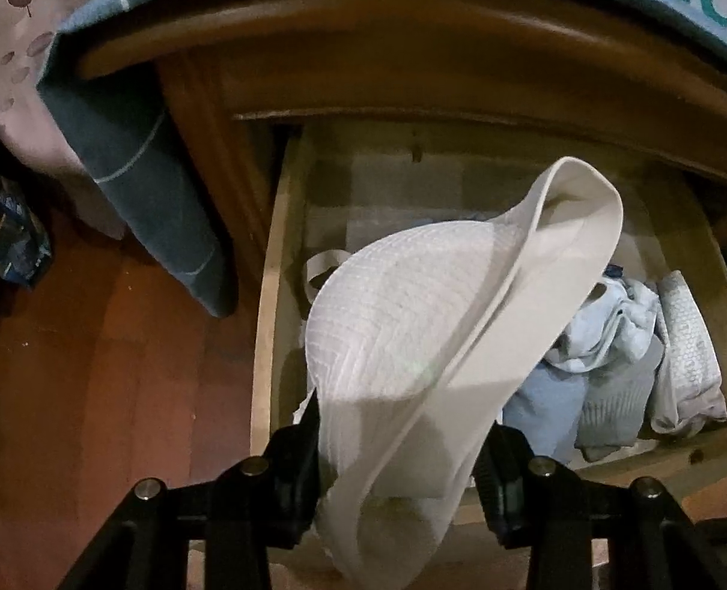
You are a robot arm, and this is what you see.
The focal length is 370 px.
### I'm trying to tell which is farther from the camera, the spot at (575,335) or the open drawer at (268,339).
open drawer at (268,339)

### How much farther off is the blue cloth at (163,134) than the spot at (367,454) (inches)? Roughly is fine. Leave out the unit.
3

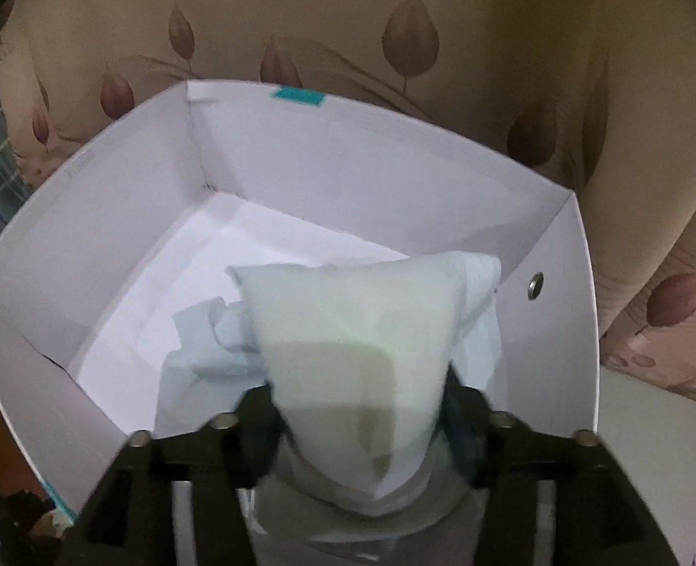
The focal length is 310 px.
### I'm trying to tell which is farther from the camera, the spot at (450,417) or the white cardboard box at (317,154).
white cardboard box at (317,154)

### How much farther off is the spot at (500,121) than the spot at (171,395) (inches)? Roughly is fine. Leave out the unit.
3

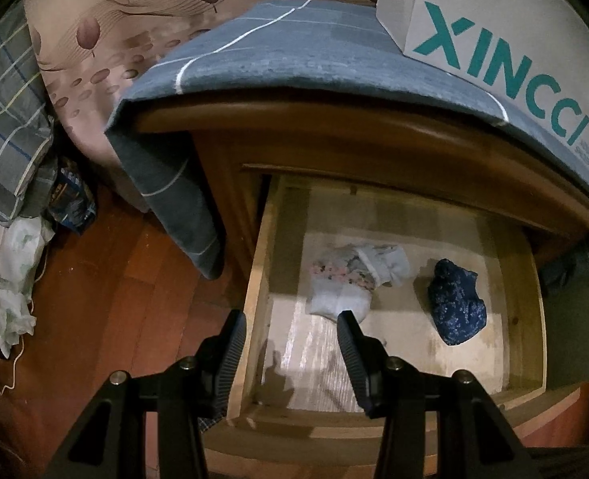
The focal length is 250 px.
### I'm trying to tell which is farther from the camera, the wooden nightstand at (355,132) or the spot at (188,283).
spot at (188,283)

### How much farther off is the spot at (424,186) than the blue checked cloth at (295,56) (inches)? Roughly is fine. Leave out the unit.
3

